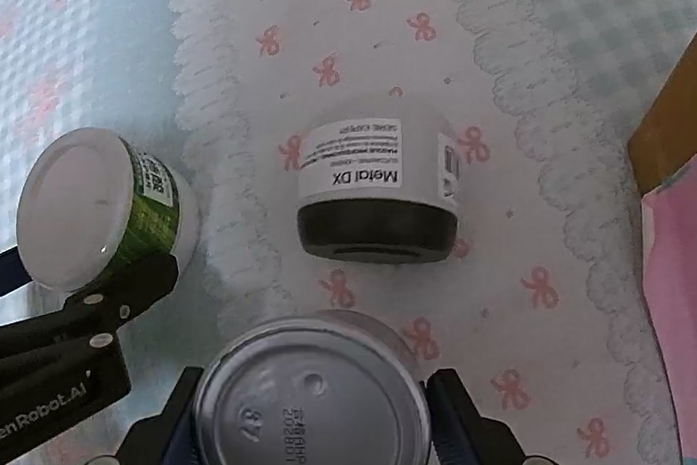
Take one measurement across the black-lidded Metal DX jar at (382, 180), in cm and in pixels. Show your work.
Real span ~ 5.1 cm
Edges: (297, 180), (457, 180)
Span in pixels = 457 - 297 = 160 px
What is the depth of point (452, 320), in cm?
16.2
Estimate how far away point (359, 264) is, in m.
0.18
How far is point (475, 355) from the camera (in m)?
0.16
